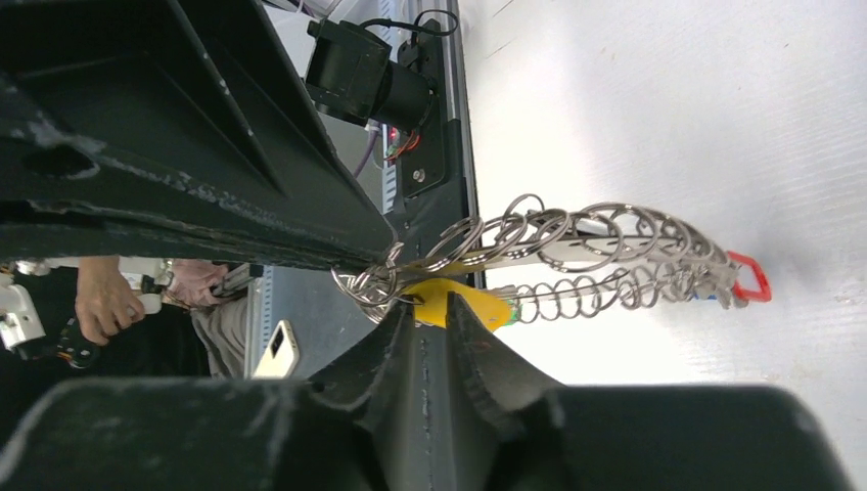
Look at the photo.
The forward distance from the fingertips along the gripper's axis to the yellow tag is 10 mm.
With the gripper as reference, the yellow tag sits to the right.
